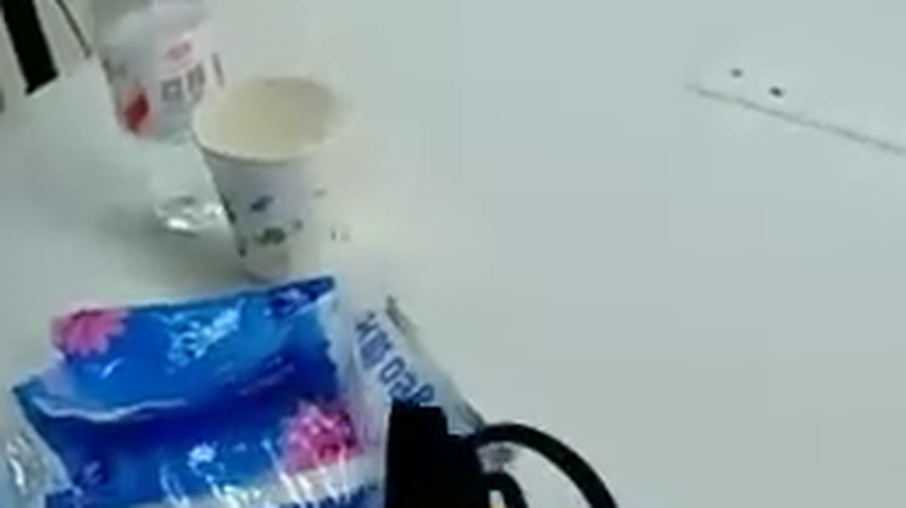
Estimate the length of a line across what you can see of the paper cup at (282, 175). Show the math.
True span ~ 5.8 cm
Endpoints: (222, 196), (348, 154)
Span in pixels = sqrt((348 - 222)**2 + (196 - 154)**2) = 133 px
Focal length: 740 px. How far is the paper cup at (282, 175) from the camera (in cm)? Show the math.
Depth = focal length * true span / span in pixels = 740 * 5.8 / 133 = 32.3 cm
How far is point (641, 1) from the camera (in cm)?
60.5
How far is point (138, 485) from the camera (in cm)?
24.2
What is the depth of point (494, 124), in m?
0.461
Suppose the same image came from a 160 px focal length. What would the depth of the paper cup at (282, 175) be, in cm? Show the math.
Depth = focal length * true span / span in pixels = 160 * 5.8 / 133 = 7.0 cm
